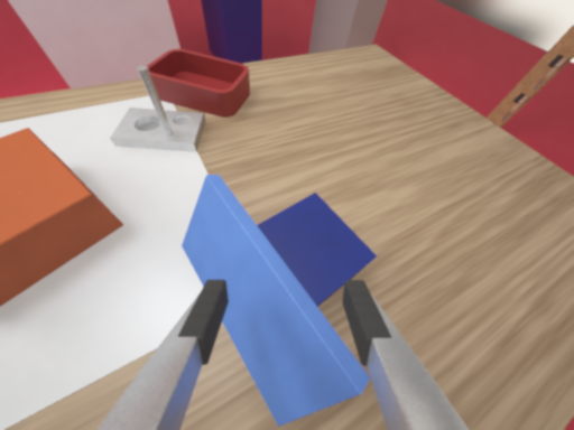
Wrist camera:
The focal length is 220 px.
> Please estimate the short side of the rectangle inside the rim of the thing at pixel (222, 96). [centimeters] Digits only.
6.5
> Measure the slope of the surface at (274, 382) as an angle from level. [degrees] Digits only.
61
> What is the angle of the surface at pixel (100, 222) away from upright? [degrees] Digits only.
0
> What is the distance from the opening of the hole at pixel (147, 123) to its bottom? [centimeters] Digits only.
0.8
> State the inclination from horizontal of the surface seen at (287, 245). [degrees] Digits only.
0
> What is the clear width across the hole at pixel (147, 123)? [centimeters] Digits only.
2.8
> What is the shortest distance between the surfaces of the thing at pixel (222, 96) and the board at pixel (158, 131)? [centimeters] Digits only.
1.5
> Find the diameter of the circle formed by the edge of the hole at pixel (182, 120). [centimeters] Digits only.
2.0
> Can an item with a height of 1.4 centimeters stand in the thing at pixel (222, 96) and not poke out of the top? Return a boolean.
true
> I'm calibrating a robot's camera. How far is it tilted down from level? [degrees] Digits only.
57
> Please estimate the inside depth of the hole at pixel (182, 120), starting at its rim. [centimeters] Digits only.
0.3
